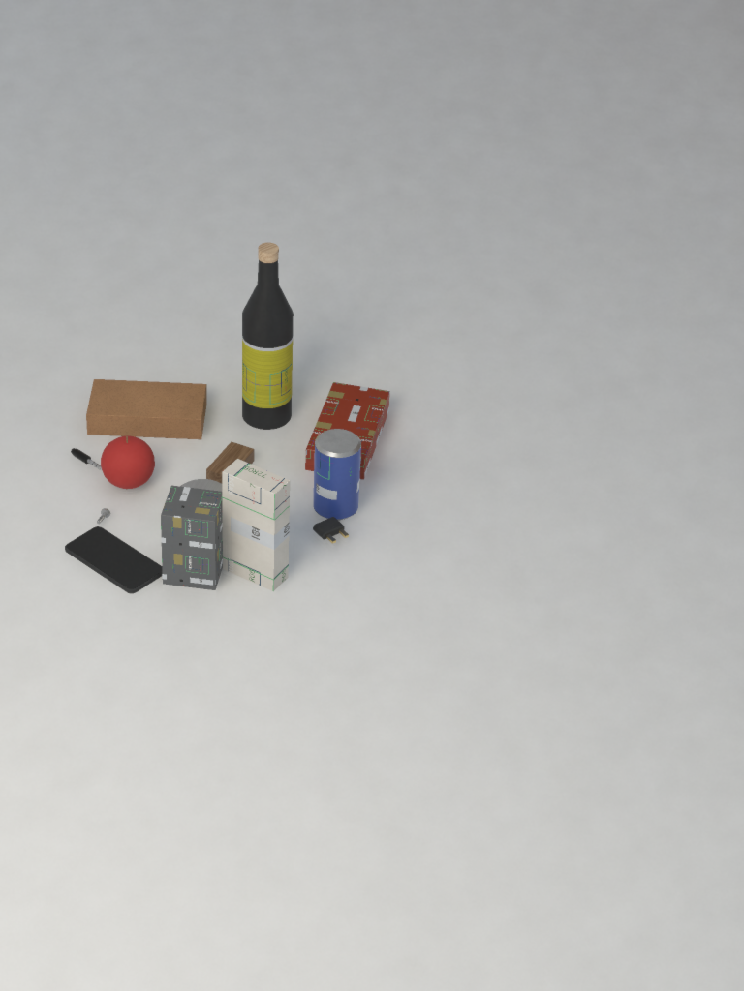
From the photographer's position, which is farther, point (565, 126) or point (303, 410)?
point (565, 126)

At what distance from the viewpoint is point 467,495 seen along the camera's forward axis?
3138 millimetres

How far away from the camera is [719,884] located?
2.563 metres

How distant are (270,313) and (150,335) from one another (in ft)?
1.221

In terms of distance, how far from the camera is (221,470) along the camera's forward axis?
10.253ft

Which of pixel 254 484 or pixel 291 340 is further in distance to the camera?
pixel 291 340

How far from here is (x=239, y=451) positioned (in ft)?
10.379

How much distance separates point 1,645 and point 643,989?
975 mm

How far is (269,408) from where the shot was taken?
322.2cm

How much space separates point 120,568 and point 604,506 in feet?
2.354

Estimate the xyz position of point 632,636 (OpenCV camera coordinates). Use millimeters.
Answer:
(356, 193, 2908)

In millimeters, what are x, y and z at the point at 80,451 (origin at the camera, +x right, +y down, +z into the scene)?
(-433, -66, 3165)

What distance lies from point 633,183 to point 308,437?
3.240 ft

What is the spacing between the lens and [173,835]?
2.590 m

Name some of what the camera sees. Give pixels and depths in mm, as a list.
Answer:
- plug (84, 458): 3154 mm

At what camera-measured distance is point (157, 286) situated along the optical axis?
354.6 cm

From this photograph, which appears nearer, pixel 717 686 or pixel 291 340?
pixel 717 686

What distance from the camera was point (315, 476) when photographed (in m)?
3.053
